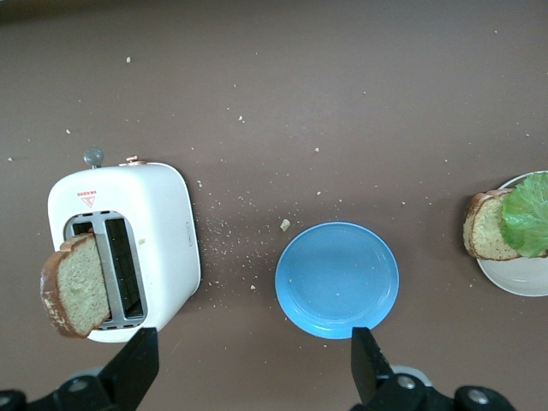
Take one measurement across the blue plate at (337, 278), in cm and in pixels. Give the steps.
Physical size ≈ 19.7 cm
Edges: (280, 302), (393, 256)
Apparent size = sqrt((393 - 280)^2 + (302 - 256)^2) = 122 px
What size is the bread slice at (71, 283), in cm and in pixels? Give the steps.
Physical size ≈ 10.6 cm
Edges: (64, 242), (81, 337)
Apparent size = sqrt((81 - 64)^2 + (337 - 242)^2) = 97 px
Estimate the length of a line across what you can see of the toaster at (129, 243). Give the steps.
Physical size ≈ 23.8 cm
Edges: (96, 148), (159, 329)
Apparent size = sqrt((159 - 96)^2 + (329 - 148)^2) = 192 px
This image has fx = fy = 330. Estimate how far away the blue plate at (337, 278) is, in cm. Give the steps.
Depth = focal length * physical size / apparent size = 330 * 19.7 / 122 = 53.3 cm
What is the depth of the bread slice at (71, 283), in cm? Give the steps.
Depth = focal length * physical size / apparent size = 330 * 10.6 / 97 = 36.1 cm
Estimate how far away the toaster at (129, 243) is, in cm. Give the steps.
Depth = focal length * physical size / apparent size = 330 * 23.8 / 192 = 40.9 cm
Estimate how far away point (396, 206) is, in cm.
53.3
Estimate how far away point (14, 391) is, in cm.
9.8
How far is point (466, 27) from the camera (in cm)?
48.7
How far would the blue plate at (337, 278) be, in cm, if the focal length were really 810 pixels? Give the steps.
Depth = focal length * physical size / apparent size = 810 * 19.7 / 122 = 130.8 cm
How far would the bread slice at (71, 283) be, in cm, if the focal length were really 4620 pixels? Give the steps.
Depth = focal length * physical size / apparent size = 4620 * 10.6 / 97 = 504.9 cm
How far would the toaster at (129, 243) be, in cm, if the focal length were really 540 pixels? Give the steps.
Depth = focal length * physical size / apparent size = 540 * 23.8 / 192 = 66.9 cm
